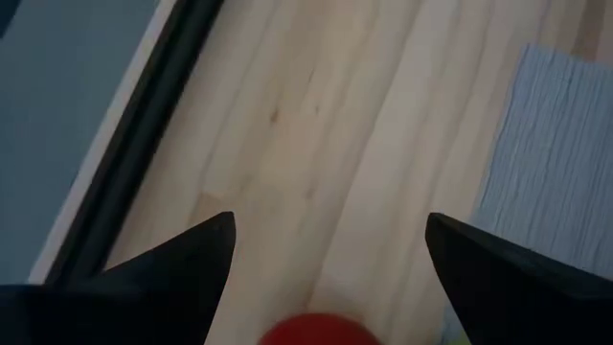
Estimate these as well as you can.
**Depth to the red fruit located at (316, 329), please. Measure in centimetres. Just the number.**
15.5

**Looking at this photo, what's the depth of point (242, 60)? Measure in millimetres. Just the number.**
207

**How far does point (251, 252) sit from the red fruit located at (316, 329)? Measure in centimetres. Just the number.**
6.5

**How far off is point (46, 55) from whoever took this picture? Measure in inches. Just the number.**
7.8

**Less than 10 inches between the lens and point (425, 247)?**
yes

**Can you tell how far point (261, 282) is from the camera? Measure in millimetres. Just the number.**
196

